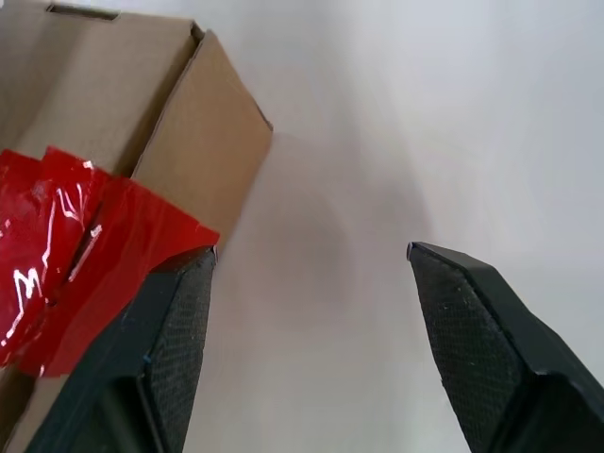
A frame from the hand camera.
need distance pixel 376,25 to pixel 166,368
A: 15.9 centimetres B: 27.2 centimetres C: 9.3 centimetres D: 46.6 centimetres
A
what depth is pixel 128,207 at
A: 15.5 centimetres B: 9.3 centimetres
B
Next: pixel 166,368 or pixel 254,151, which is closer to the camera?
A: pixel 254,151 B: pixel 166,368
B
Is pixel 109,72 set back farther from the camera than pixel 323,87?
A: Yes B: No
B
